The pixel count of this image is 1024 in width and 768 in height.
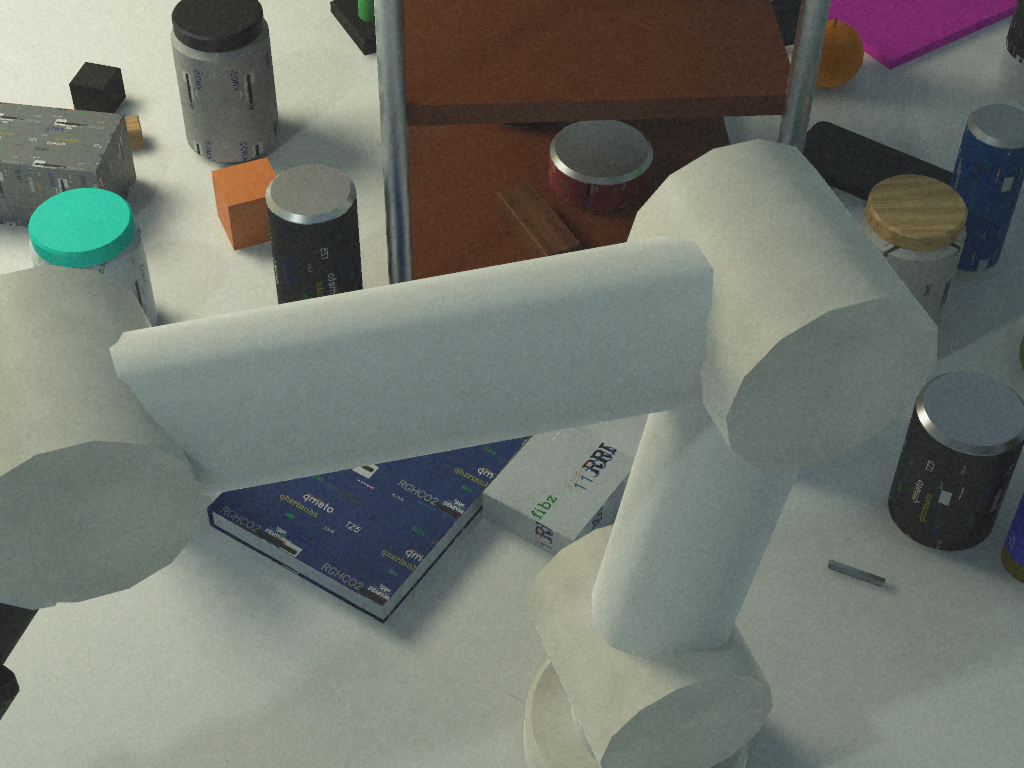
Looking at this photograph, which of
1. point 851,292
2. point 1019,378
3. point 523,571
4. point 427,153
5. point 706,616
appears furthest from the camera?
point 427,153

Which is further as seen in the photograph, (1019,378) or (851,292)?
(1019,378)

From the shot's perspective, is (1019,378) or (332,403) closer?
(332,403)

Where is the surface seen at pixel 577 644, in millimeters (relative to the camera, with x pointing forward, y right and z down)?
(921, 37, 146)

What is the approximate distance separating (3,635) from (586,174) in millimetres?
703

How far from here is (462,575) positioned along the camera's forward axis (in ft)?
3.655

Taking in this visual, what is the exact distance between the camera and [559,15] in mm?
1216

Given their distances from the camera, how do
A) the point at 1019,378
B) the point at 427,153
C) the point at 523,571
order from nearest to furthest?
the point at 523,571, the point at 1019,378, the point at 427,153

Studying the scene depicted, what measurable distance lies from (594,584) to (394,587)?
0.198 m

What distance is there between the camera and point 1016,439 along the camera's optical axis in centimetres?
106.1

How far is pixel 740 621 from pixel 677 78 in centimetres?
38.3

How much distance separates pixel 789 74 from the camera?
1.142 meters

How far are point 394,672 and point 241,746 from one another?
0.353 ft

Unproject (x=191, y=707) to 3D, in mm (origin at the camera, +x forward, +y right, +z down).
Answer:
(1040, -203, 205)

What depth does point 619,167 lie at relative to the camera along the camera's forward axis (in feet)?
4.364

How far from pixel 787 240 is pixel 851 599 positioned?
1.478 feet

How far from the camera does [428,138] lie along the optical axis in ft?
4.618

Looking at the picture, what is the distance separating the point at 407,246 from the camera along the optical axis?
1223mm

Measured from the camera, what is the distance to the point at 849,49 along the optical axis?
4.778ft

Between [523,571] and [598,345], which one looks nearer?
[598,345]

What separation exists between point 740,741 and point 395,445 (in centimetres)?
33.0

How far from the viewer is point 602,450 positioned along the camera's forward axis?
1155 mm

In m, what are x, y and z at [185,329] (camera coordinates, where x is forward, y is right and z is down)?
(0.739, -0.147, -0.024)
